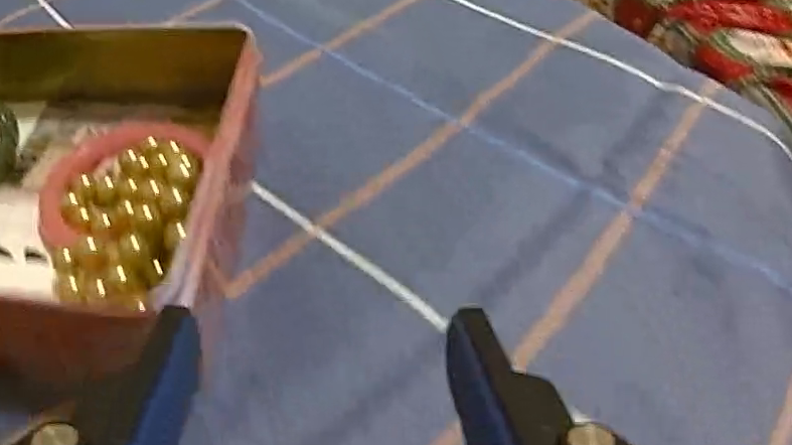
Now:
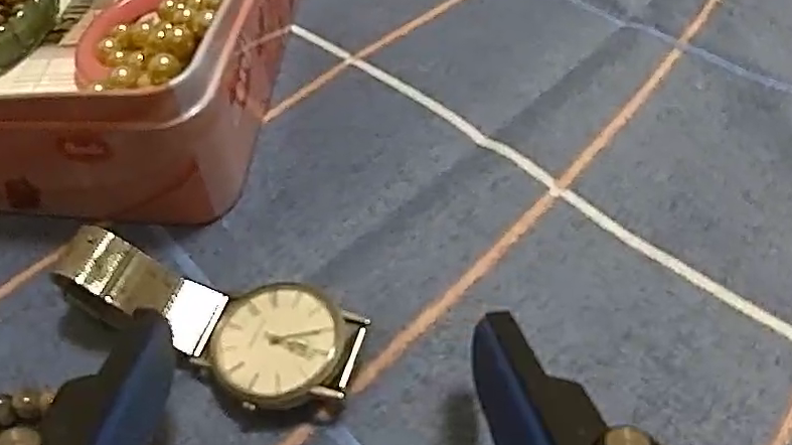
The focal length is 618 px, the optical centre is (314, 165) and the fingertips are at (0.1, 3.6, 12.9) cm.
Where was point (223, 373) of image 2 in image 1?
out of view
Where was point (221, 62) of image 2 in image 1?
[199, 265]
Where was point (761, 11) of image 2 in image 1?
[710, 167]
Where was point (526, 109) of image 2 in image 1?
[480, 287]
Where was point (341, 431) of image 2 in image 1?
out of view
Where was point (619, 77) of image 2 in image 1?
[570, 247]
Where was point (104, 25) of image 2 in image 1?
[67, 173]
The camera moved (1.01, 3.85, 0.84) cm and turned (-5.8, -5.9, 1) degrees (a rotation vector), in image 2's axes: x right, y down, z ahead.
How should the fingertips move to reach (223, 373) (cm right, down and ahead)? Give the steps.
In image 1: out of view, so can't triangulate
Estimated depth ≈ 13.3 cm
Right of the camera ≈ -2.0 cm
Down from the camera ≈ 4.7 cm
From the fingertips = (right, down, depth) - fingertips = (-2.0, 4.7, 13.3) - (0.1, 3.6, 12.9) = (-2.1, 1.1, 0.4) cm
Is that point where the fingertips would close? maybe
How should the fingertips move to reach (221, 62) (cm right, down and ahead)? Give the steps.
In image 1: (199, 265)
Lens distortion: small
Corrected for the turn = (199, 265) rotated by (5.8, 5.9, -1) degrees = (266, 202)
Disparity in y = 202 - 62 = 140 px
Pixels from centre = 202 - 165 = 37 px
Depth = (focal length · move down - pixels from centre · move ahead) / disparity = (618 · 3.85 - 37 · 0.84) / 140 = (2379.3 - 31.08) / 140 = 2348.22 / 140 = 16.8 cm
Right of the camera = (x - centre x) · depth / focal length = (221 - 314) · 16.8 / 618 = -2.5 cm
Down from the camera = (y - centre y) · depth / focal length = (62 - 165) · 16.8 / 618 = -2.8 cm
From the fingertips = (right, down, depth) - fingertips = (-2.5, -2.8, 16.8) - (0.1, 3.6, 12.9) = (-2.6, -6.4, 3.9) cm
Is that point where the fingertips would close? no
